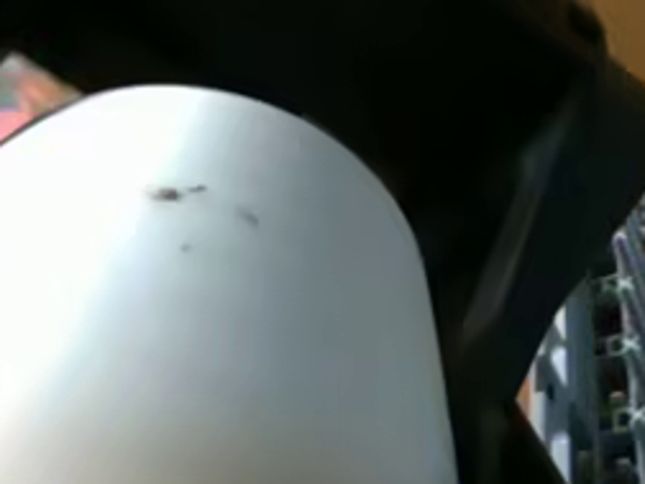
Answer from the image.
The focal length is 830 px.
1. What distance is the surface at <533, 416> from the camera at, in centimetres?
46.3 cm.
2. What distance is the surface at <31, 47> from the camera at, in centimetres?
15.1 cm.
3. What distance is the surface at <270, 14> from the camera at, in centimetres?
14.7 cm.
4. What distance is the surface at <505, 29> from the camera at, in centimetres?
13.6 cm.
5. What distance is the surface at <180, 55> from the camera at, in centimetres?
15.2 cm.
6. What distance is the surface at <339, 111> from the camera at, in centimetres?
15.3 cm.
